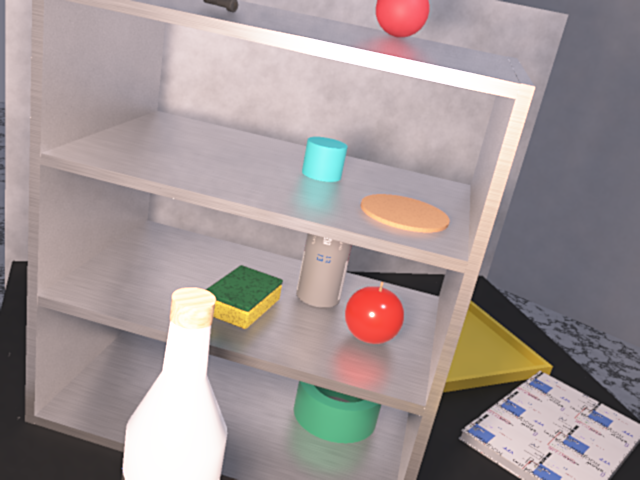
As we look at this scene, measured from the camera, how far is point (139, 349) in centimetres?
90.1

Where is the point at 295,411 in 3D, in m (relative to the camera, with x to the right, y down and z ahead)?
(-0.031, 0.213, 0.829)

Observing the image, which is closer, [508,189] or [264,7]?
[264,7]

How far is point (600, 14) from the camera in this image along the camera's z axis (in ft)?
8.500

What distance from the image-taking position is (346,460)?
77.4cm

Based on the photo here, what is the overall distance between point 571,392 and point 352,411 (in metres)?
0.402

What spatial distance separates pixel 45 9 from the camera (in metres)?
0.584

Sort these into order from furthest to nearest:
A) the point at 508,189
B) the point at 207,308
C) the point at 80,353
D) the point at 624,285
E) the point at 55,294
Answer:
the point at 624,285
the point at 508,189
the point at 80,353
the point at 55,294
the point at 207,308

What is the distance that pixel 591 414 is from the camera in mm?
953

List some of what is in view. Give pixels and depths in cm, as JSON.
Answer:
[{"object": "cylinder", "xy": [324, 159], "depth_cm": 70.3}, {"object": "bottle", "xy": [179, 404], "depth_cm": 47.6}]

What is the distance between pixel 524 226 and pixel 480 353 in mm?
1991

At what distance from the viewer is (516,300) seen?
9.796ft

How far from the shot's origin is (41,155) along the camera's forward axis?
0.632m

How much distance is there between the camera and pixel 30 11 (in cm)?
94.3

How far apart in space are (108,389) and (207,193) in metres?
0.338

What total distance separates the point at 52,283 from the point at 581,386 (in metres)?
0.795

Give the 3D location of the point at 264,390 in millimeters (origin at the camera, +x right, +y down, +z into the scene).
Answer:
(-72, 196, 868)
